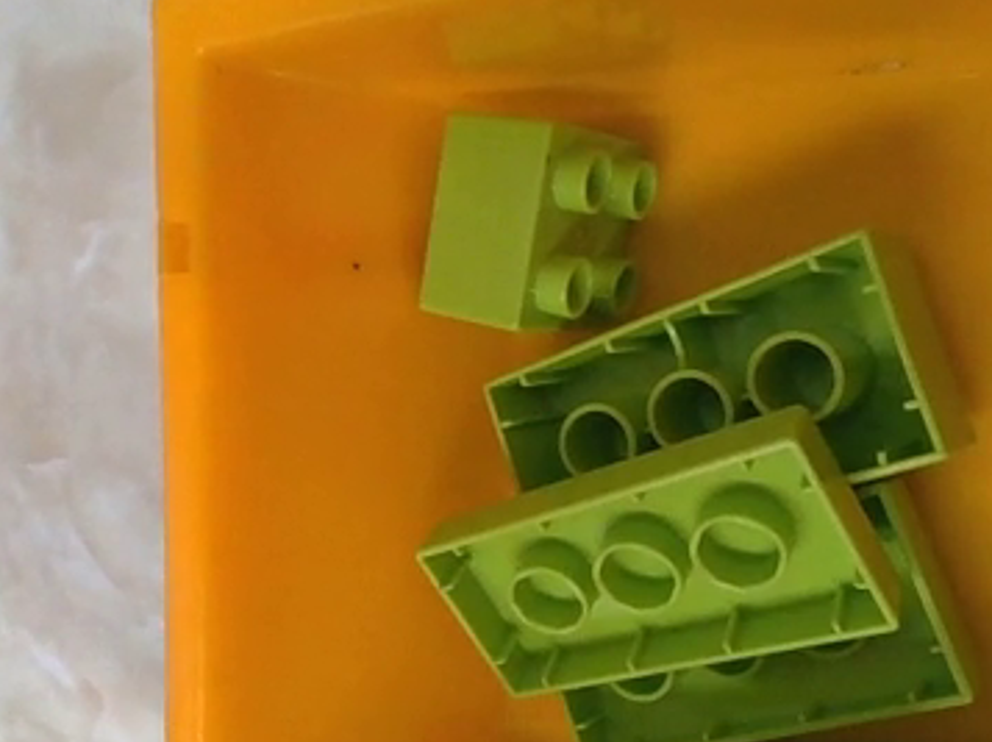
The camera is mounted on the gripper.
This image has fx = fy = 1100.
Q: If you guide a person sharing the camera's view toward the lime green brick at 826,334 by clock directions, with 12 straight ahead, is it closer to 9 o'clock or 3 o'clock?
A: 3 o'clock
Q: Suppose the robot picks up the lime green brick at 826,334, then the lime green lego at 543,204. Which way does its hand move between the picks, right or left?
A: left
